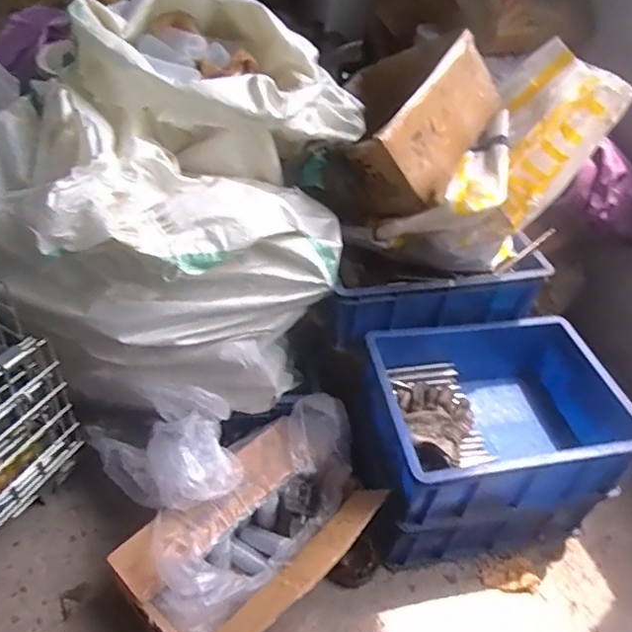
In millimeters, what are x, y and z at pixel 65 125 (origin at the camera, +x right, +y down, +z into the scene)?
(-331, -252, 729)

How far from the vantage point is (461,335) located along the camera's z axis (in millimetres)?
1004

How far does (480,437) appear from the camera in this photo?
38.24 inches

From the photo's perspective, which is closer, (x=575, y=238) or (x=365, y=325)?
(x=365, y=325)

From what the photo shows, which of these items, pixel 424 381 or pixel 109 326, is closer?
pixel 109 326

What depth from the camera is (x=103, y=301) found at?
2.648 feet

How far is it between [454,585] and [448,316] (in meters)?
0.450

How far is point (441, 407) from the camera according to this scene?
0.948 meters

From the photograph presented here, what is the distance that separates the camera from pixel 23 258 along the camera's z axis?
0.804 meters

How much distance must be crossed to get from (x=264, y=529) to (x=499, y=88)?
874 mm

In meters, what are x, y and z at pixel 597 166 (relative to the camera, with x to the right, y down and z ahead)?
(0.516, -0.274, 1.000)

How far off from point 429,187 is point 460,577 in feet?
2.147

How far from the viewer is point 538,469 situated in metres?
0.831

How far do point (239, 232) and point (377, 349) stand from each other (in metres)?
0.335

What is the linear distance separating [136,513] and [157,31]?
872 millimetres

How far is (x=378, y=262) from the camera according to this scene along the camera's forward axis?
3.329 ft

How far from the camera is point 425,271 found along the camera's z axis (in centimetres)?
101.6

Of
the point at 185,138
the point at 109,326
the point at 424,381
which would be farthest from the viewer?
the point at 424,381

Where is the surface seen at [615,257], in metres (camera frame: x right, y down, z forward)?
(0.686, -0.135, 1.261)

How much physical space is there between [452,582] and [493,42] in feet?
3.732

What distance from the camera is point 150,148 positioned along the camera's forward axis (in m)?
0.746

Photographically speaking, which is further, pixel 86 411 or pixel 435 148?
pixel 86 411

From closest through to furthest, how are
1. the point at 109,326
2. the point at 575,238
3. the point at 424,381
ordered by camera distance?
the point at 109,326 < the point at 424,381 < the point at 575,238
